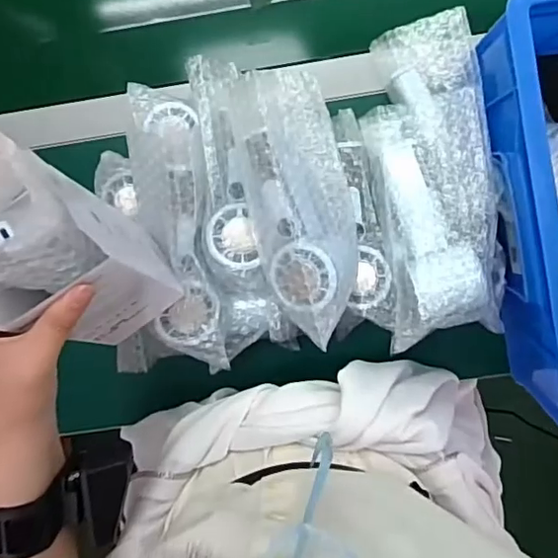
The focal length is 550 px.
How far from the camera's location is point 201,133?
444 millimetres

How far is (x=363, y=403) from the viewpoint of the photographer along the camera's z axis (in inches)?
16.82

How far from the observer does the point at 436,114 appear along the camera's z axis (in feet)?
1.524

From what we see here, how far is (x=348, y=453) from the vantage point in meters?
0.423

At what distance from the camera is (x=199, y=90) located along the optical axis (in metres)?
0.447

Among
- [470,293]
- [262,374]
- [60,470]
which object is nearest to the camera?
[60,470]

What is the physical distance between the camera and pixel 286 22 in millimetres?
1132

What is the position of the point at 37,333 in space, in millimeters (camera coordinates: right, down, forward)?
(-130, 26, 308)

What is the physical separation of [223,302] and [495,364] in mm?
303

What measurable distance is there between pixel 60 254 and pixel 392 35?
1.168ft

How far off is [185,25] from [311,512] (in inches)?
42.19

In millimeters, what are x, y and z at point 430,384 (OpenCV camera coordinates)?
(131, 87, 490)

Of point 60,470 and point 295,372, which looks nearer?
point 60,470

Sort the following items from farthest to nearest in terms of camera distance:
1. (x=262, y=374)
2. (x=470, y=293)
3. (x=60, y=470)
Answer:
(x=262, y=374) → (x=470, y=293) → (x=60, y=470)

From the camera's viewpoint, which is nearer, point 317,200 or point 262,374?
point 317,200

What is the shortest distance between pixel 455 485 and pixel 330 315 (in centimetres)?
15.0

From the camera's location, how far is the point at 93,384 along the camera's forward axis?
0.557 meters

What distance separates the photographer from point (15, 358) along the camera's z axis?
1.003 ft

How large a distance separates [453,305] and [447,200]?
0.088 meters

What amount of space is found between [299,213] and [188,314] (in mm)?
128

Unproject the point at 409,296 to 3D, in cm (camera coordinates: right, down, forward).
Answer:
(10.5, 1.1, 44.4)

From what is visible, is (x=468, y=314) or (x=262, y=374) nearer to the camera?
(x=468, y=314)

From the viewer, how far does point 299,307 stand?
443 millimetres
